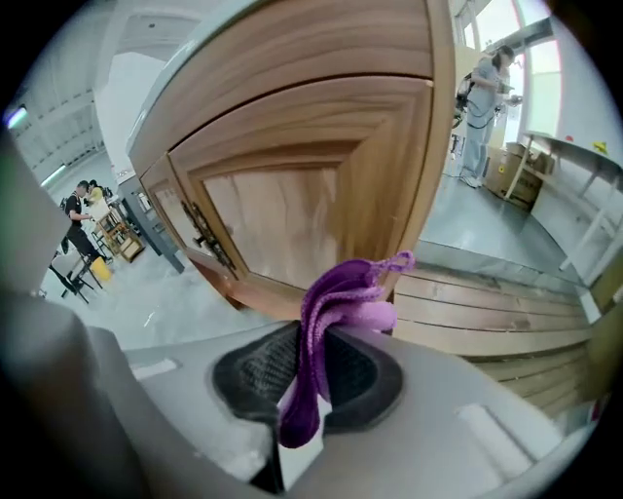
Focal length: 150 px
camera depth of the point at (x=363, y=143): 8 centimeters
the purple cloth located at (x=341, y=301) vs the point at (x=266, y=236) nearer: the purple cloth located at (x=341, y=301)
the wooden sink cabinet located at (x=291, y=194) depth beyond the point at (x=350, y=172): 3 centimeters
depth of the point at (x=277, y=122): 9 centimeters
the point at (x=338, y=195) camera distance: 12 centimeters
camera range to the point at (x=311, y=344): 9 centimeters
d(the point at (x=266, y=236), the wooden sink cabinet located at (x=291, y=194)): 8 centimeters
